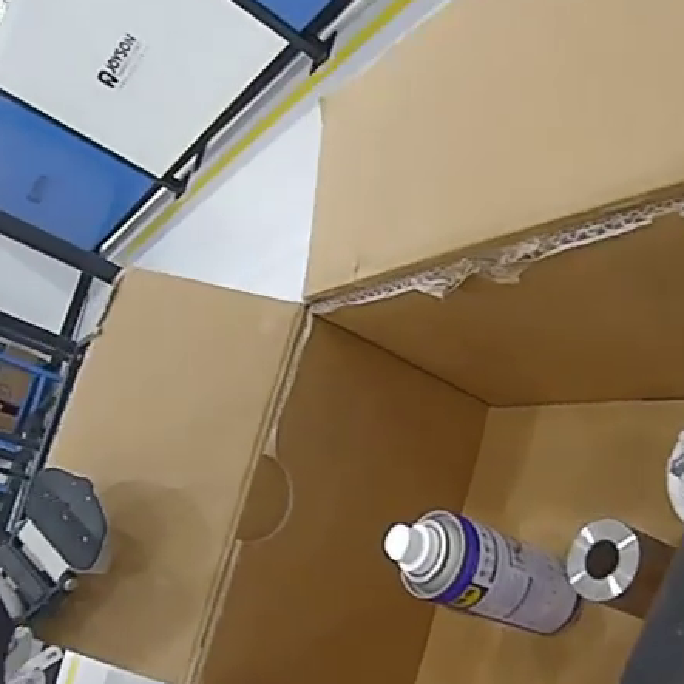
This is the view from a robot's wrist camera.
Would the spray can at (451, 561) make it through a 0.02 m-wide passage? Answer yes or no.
No
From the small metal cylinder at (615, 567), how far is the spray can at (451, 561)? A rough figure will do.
0.07 m
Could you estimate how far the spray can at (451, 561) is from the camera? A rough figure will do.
0.34 m
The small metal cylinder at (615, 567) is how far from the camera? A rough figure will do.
0.34 m
